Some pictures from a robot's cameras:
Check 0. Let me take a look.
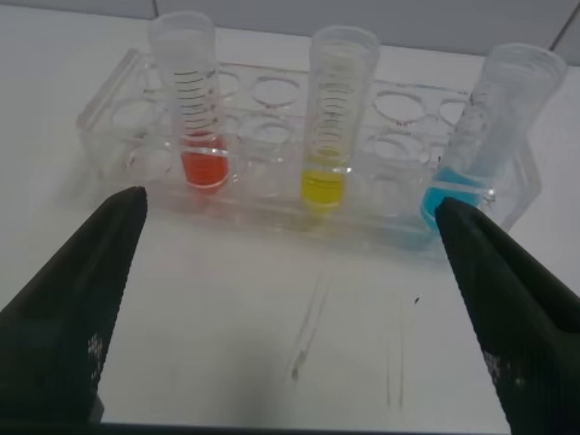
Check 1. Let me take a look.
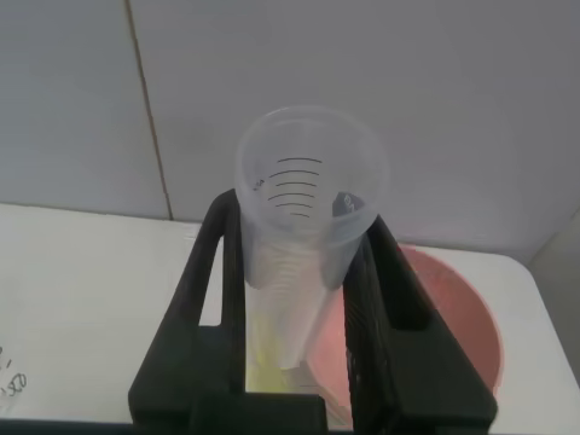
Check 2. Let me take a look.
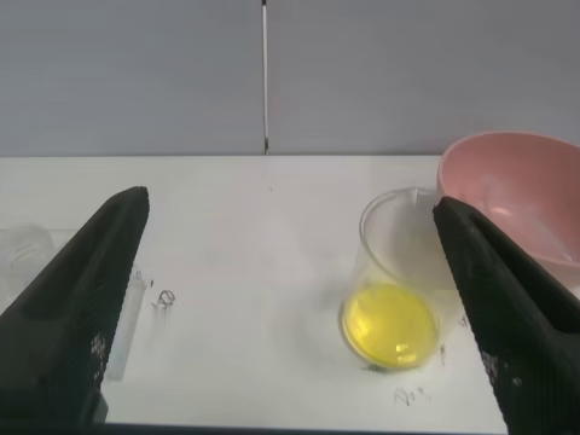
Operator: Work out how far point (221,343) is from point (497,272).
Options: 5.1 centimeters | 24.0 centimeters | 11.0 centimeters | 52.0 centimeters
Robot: 24.0 centimeters
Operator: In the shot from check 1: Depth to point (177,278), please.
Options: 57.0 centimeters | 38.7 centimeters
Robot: 38.7 centimeters
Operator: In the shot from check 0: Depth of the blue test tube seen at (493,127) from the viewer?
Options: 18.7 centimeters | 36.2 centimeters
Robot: 18.7 centimeters
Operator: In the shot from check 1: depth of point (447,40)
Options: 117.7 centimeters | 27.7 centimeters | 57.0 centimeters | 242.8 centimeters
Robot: 27.7 centimeters
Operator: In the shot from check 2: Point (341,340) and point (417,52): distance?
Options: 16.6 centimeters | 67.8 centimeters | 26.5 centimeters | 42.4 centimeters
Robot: 26.5 centimeters
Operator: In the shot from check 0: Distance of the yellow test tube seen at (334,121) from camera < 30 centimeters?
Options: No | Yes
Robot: Yes
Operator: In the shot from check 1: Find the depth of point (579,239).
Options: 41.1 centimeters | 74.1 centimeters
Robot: 41.1 centimeters
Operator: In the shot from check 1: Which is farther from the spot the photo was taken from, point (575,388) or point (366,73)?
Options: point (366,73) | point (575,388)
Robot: point (575,388)
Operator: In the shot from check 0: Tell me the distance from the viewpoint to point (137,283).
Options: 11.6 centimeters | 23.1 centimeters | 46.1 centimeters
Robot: 23.1 centimeters
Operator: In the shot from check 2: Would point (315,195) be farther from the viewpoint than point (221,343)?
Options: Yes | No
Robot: Yes
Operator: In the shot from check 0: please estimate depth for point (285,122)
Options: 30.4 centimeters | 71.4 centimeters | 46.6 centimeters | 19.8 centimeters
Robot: 30.4 centimeters
